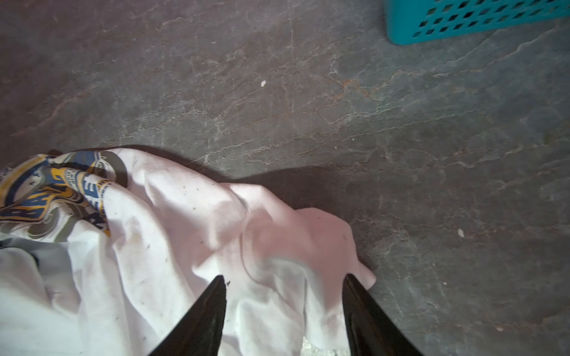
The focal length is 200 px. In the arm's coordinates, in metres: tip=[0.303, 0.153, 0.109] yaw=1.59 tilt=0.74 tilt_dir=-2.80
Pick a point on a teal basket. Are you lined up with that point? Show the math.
Teal basket: at (418, 20)
Going straight down, the gripper lands at: (297, 267)
Error right in the picture ≈ 0.103 m
Error up in the picture ≈ 0.180 m
Picture right, in the arm's axes = (cos(yaw), sin(yaw)) = (cos(1.59), sin(1.59)) = (-0.019, 1.000)
Picture up, in the arm's axes = (-sin(yaw), cos(yaw)) = (-1.000, -0.019)
Move = error right · picture right + error up · picture up = 0.103 · (-0.019, 1.000) + 0.180 · (-1.000, -0.019) = (-0.182, 0.100) m
Target = tip + move = (0.303, 0.153) + (-0.182, 0.100) = (0.121, 0.253) m
Length of the move = √((-0.182)² + 0.100²) = 0.208 m
Lined up (within 0.02 m)? 0.208 ≥ 0.02, so no
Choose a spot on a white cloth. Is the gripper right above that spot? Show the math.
White cloth: at (107, 292)
Going straight down, the gripper lands at: (297, 267)
Error right in the picture ≈ -0.165 m
Error up in the picture ≈ -0.026 m
Picture right, in the arm's axes = (cos(yaw), sin(yaw)) = (cos(1.59), sin(1.59)) = (-0.019, 1.000)
Picture up, in the arm's axes = (-sin(yaw), cos(yaw)) = (-1.000, -0.019)
Move = error right · picture right + error up · picture up = -0.165 · (-0.019, 1.000) + (-0.026) · (-1.000, -0.019) = (0.029, -0.165) m
Target = tip + move = (0.303, 0.153) + (0.029, -0.165) = (0.332, -0.012) m
Length of the move = √(0.029² + (-0.165)²) = 0.168 m
Lined up (within 0.02 m)? 0.168 ≥ 0.02, so no
